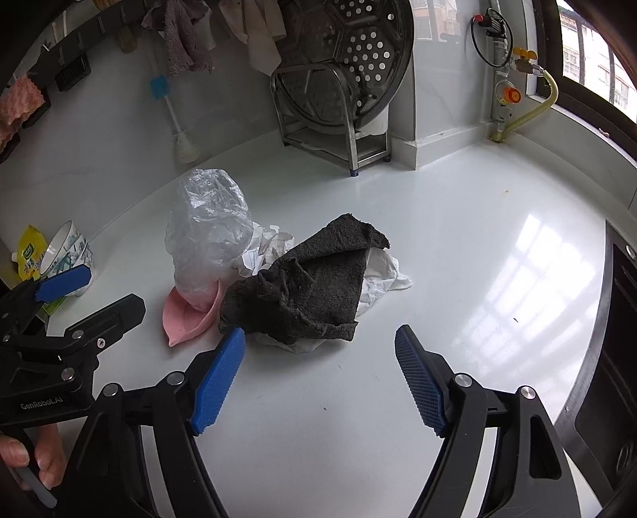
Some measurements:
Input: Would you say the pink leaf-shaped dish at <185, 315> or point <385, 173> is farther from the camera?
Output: point <385, 173>
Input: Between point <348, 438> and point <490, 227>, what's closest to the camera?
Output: point <348, 438>
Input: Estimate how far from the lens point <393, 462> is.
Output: 11.9 cm
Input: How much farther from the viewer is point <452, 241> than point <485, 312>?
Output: 5.4 cm
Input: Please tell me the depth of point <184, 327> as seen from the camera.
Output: 20.9 cm
